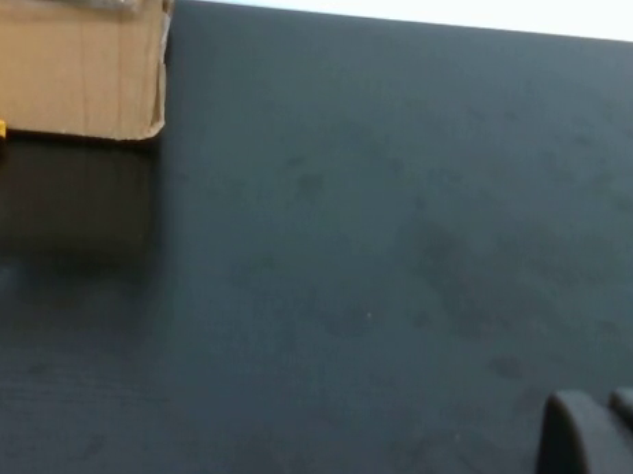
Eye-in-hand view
> distance camera the surface at (x=441, y=74)
A: 51.7 inches
B: 24.5 inches
C: 229.7 inches
D: 108.9 inches
B
> Is the surface at (x=340, y=423) out past 20 inches from the camera?
A: No
B: Yes
A
> Out of the surface at (x=214, y=36) and the surface at (x=584, y=234), which is closer in?
A: the surface at (x=584, y=234)
B: the surface at (x=214, y=36)
A
> What's the distance from my viewpoint to the surface at (x=481, y=269)?
A: 30.1 inches
B: 49.2 inches
C: 11.3 inches
D: 18.5 inches
D
> Quick one: depth of the surface at (x=144, y=185)?
A: 18.3 inches
B: 8.9 inches
A
> Can you tell how far the surface at (x=48, y=95) is from the camera?
A: 18.2 inches
B: 29.1 inches
C: 46.7 inches
D: 11.3 inches
A
> Find the real distance, not the image one, between the surface at (x=144, y=185) and the surface at (x=214, y=36).
A: 4.6 inches
B: 7.2 inches
B
